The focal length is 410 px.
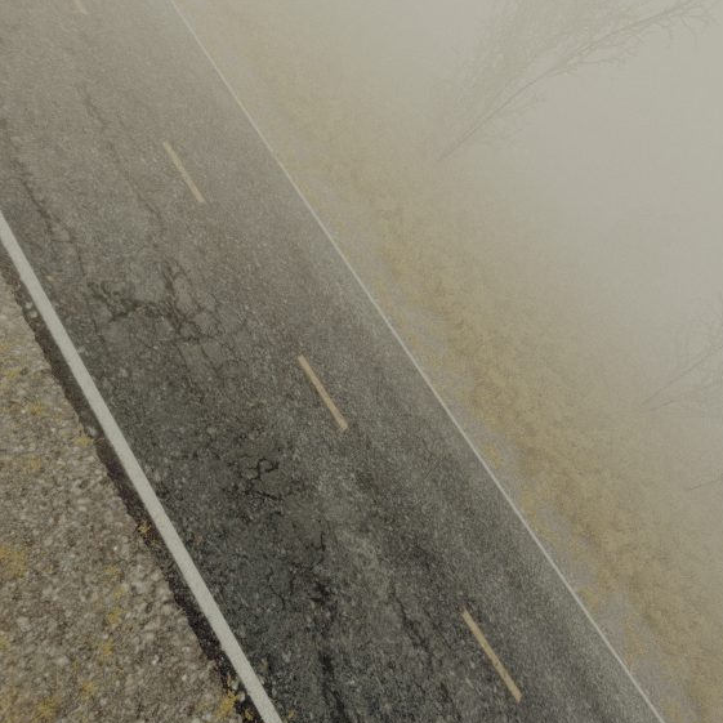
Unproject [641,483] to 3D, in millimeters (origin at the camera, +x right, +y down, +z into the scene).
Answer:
(12186, 5274, 17855)

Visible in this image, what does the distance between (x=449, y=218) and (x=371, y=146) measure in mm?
4711

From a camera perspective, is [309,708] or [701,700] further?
[701,700]

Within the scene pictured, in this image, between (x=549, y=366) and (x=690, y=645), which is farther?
(x=549, y=366)

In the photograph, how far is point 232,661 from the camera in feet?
18.0

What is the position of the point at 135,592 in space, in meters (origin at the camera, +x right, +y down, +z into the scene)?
(-2.79, 2.85, 5.32)

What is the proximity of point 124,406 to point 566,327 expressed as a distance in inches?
828

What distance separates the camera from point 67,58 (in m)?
8.72

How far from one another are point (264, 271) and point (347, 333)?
2.38 meters

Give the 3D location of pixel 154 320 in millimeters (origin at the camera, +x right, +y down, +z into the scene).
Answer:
(-3490, -716, 7032)

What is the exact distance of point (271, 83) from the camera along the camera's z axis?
14.8 metres

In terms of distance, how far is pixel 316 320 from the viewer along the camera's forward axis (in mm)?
9481

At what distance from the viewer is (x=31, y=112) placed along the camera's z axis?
24.8 ft

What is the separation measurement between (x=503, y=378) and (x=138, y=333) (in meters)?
11.5

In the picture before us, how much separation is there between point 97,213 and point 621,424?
2081 centimetres

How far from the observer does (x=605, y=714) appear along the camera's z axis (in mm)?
8973

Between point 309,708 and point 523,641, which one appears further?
point 523,641

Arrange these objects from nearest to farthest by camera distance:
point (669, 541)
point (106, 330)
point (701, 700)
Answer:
point (106, 330)
point (701, 700)
point (669, 541)

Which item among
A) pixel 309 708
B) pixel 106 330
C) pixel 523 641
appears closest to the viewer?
pixel 309 708

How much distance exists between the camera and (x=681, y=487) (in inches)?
802

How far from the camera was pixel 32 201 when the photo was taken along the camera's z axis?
6.78 meters
